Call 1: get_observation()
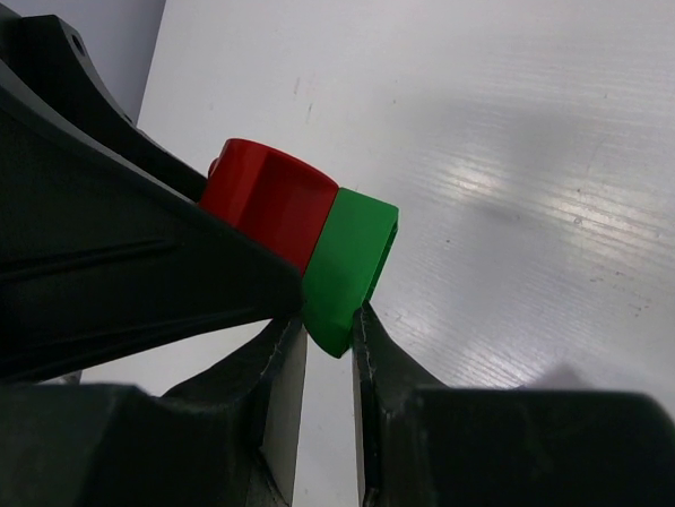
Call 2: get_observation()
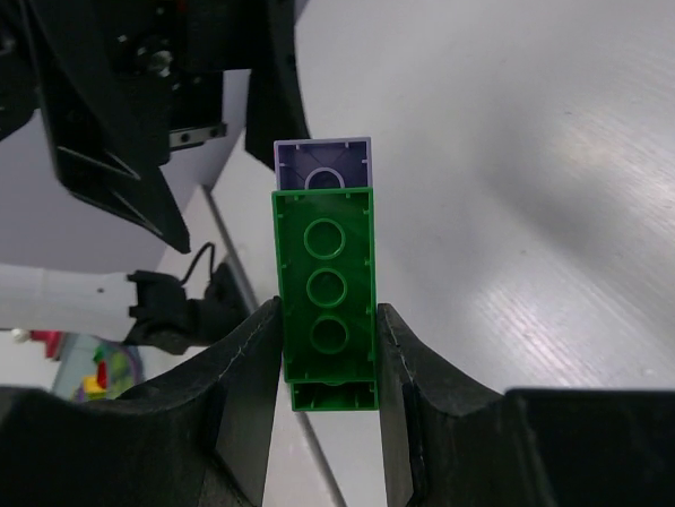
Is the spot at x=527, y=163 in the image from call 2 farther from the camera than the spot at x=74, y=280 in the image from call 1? Yes.
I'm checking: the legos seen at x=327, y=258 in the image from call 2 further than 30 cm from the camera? No.
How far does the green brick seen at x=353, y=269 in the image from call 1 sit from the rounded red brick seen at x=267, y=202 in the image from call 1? 3.1 cm.
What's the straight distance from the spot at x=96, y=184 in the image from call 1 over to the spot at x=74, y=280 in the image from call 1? 2.2 cm.
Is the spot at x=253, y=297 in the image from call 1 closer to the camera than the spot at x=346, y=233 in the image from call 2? Yes.
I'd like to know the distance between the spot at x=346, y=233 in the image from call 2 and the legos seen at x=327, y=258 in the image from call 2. 1.0 cm.
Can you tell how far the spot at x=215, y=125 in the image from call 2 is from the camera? 27.1 cm.
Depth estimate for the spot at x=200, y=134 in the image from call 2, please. 26.7 cm.
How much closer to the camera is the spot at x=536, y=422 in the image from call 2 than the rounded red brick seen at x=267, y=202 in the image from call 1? 8.8 cm.
